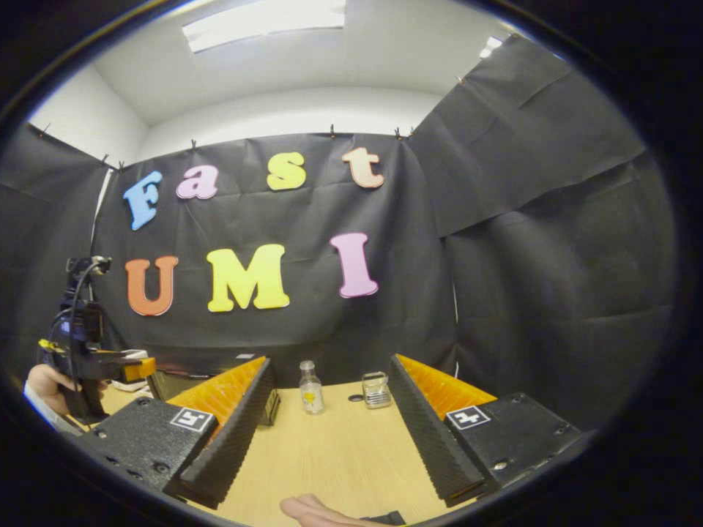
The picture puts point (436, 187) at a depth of 108.0 cm.
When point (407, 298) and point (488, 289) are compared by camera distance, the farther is point (407, 298).
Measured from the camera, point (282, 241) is 100.9 cm away.
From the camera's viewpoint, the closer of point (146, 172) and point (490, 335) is point (490, 335).
